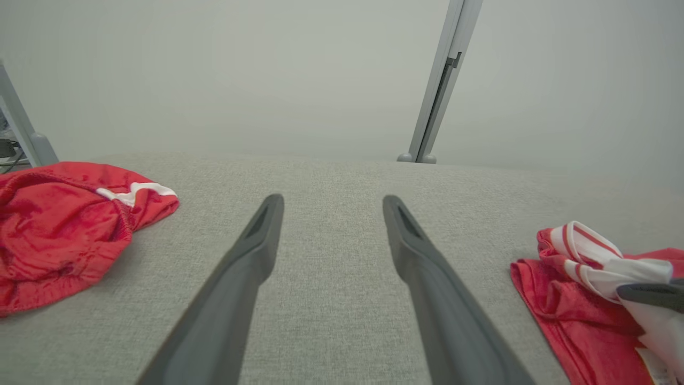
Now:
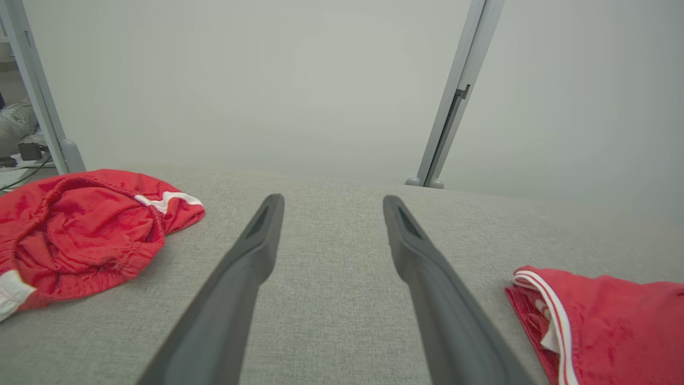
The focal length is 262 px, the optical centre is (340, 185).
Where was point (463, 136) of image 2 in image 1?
[455, 108]
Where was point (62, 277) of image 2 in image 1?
[20, 285]
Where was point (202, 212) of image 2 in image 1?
[176, 202]
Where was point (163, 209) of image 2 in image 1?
[131, 203]
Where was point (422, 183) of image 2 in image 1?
[414, 158]
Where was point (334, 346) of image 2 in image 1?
[325, 342]
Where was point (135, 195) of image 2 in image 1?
[98, 189]
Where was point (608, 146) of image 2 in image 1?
[602, 112]
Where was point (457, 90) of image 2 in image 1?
[448, 58]
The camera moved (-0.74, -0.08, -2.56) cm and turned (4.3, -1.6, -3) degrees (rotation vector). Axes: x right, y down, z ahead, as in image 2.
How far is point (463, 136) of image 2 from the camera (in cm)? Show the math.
Same point in image 1: (455, 108)
Lens distortion: small
With the camera's turn undone = (455, 108) rotated by (-4.3, 1.6, 3) degrees = (465, 134)
Disparity in x = 465 - 463 = 2 px, too small to triangulate
Depth by eye ~ 69.2 cm
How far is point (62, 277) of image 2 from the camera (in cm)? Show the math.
Same point in image 1: (20, 285)
Lens distortion: too large to triangulate
Depth by eye ~ 20.6 cm
